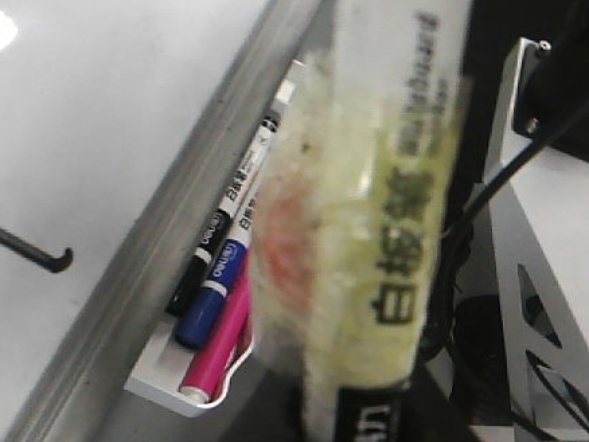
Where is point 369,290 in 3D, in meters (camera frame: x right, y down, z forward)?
(0.009, 0.009, 0.083)

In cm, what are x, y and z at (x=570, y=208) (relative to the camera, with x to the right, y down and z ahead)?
(16.4, -0.7, 38.3)

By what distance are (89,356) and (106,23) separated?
0.091 m

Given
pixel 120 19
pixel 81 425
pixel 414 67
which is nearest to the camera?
pixel 414 67

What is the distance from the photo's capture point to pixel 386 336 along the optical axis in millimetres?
85

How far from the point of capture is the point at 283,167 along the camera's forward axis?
10.5cm

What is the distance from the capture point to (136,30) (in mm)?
196

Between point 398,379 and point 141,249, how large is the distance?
0.374 ft

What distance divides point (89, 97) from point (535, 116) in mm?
288

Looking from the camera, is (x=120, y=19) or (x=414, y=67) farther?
(x=120, y=19)

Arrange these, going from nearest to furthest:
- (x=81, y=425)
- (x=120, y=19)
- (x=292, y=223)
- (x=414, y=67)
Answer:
1. (x=414, y=67)
2. (x=292, y=223)
3. (x=81, y=425)
4. (x=120, y=19)

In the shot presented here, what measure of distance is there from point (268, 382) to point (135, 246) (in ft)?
0.318

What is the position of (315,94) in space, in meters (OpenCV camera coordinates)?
(0.003, -0.019, 0.100)

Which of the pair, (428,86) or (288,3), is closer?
(428,86)

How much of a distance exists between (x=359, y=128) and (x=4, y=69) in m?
0.123

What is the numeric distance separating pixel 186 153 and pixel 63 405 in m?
0.077

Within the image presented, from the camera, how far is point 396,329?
85 millimetres

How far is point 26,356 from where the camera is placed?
6.48 inches

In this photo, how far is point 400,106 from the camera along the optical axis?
0.080 metres

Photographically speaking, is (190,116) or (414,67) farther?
(190,116)

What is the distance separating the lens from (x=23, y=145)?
171mm

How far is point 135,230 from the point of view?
7.31 inches

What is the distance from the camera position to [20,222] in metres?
0.169
